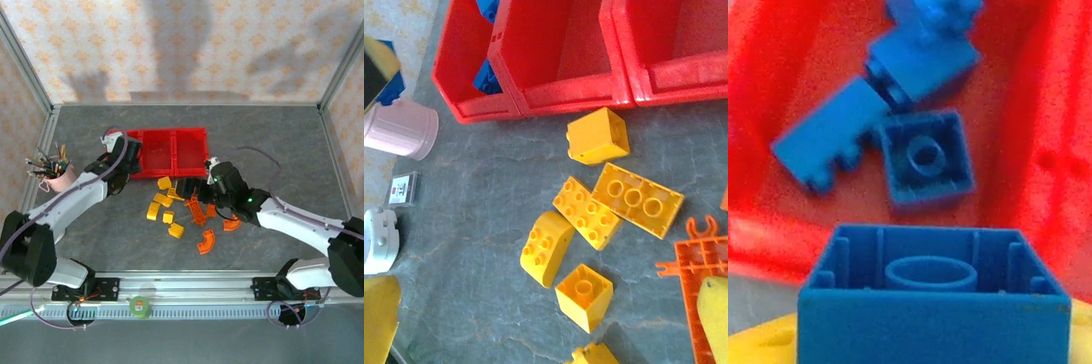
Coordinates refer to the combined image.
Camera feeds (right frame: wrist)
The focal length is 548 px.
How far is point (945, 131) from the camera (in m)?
0.22
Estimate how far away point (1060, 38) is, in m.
0.20
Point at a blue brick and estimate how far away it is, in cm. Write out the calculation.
Location: (934, 361)
Edge pixels: (798, 341), (1069, 341)
Apparent size = 1069 - 798 = 271 px
True size: about 3.1 cm
Depth = focal length * true size / apparent size = 548 * 3.1 / 271 = 6.3 cm
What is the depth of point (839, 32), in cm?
27.1
